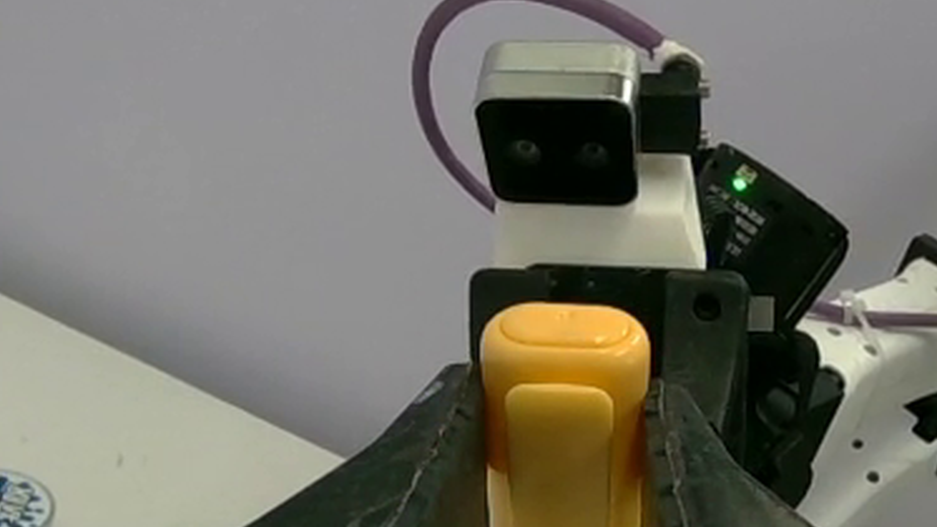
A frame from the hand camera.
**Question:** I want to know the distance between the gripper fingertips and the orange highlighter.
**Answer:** 1.6 centimetres.

